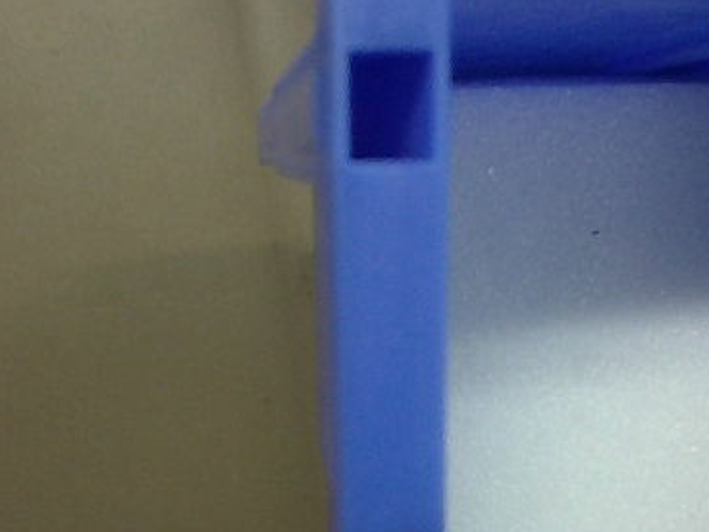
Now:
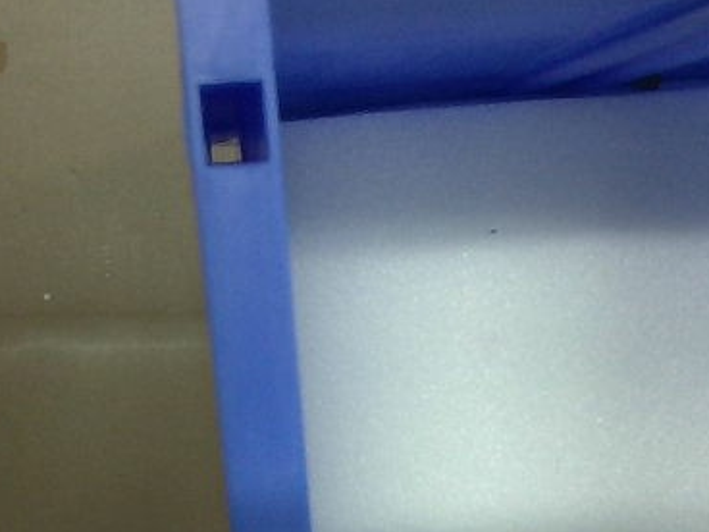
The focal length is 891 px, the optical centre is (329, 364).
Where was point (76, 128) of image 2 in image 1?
out of view
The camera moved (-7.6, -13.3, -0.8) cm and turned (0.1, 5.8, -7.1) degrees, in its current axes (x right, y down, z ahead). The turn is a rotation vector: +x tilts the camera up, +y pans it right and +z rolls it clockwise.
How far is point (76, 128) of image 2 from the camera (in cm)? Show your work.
In image 1: out of view, so can't triangulate
Depth ≈ 23.5 cm
